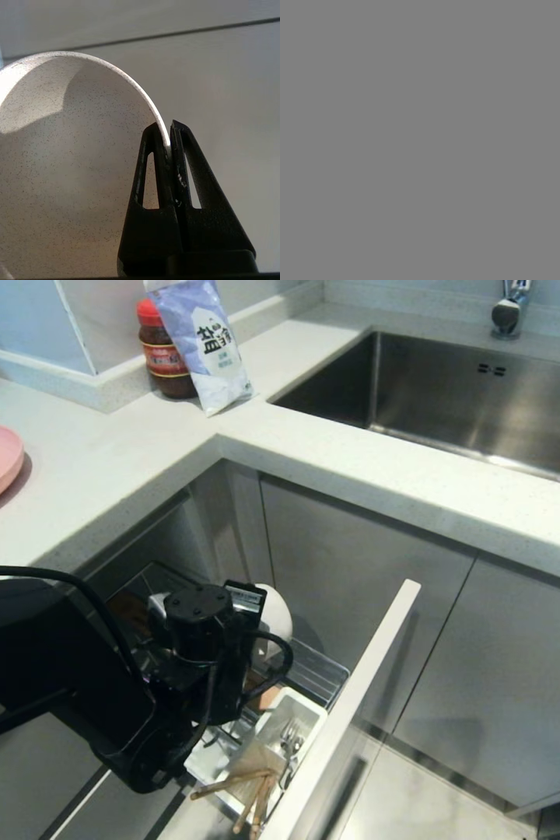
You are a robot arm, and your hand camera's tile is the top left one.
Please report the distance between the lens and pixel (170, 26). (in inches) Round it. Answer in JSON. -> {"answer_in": 8}
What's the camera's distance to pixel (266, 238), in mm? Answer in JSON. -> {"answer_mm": 212}
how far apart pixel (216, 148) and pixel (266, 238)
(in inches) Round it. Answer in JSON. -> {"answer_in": 4}
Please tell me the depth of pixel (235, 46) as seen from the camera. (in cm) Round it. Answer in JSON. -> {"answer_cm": 19}
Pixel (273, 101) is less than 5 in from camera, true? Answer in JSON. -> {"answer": false}
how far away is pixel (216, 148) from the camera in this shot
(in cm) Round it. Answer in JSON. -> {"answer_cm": 21}
